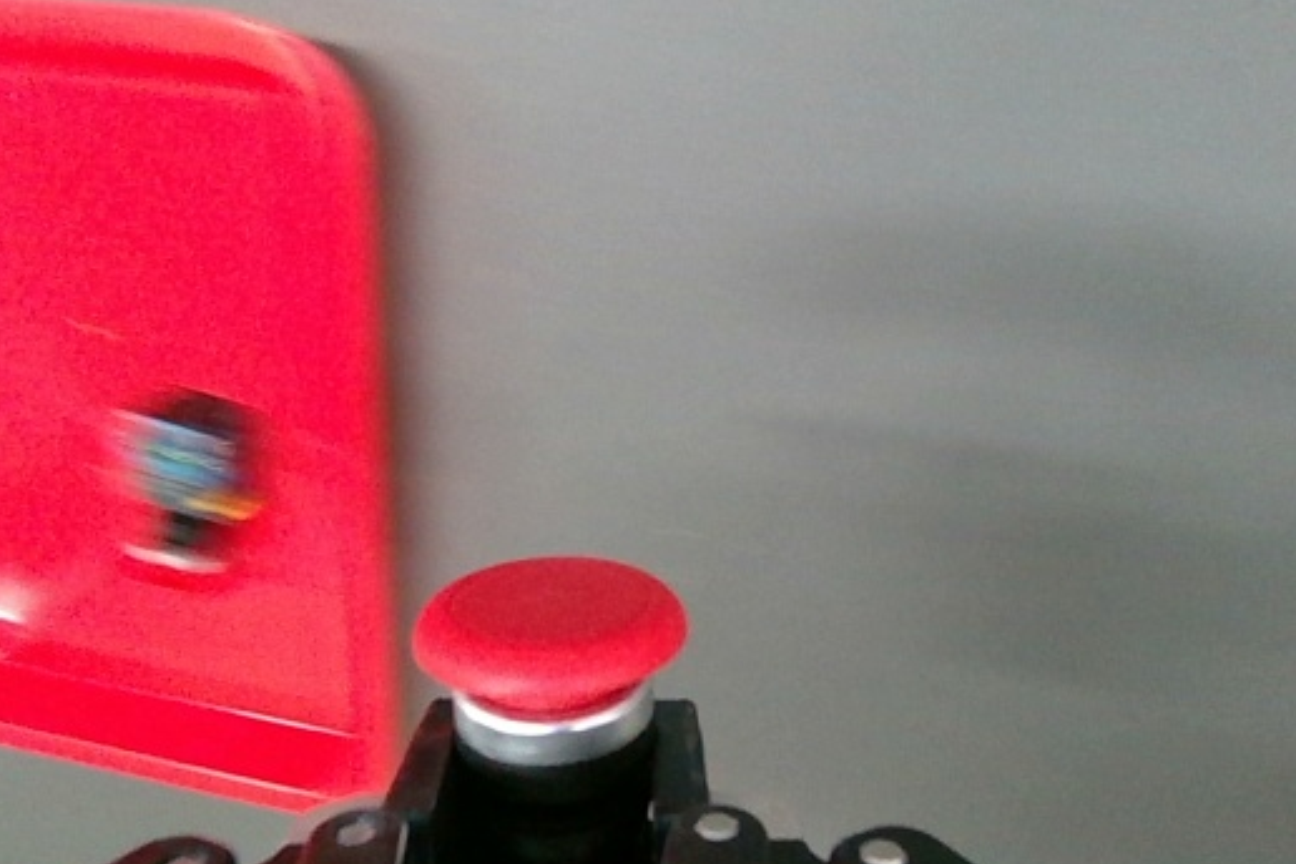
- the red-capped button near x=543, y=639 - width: 38 millimetres
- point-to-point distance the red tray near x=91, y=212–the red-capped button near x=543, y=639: 320 millimetres
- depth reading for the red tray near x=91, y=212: 365 millimetres
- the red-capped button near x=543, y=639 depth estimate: 133 millimetres
